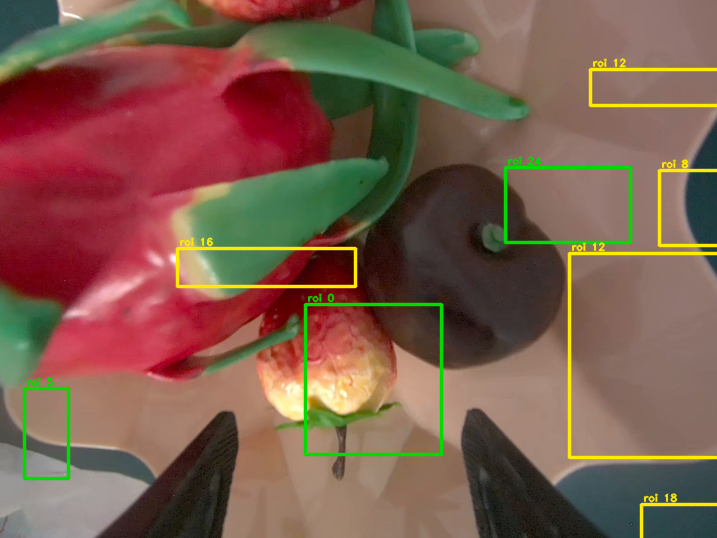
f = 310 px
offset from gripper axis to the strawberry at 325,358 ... Left: 0.2 inches, up: 0.3 inches
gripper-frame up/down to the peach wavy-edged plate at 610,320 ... Up: 1.0 inches
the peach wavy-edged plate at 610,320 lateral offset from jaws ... Right: 3.4 inches
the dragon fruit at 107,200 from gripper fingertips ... 3.3 inches
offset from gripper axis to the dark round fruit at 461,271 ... Right: 1.4 inches, up: 1.7 inches
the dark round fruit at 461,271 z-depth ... 3.5 inches
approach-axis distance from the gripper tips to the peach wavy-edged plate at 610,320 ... 0.7 inches
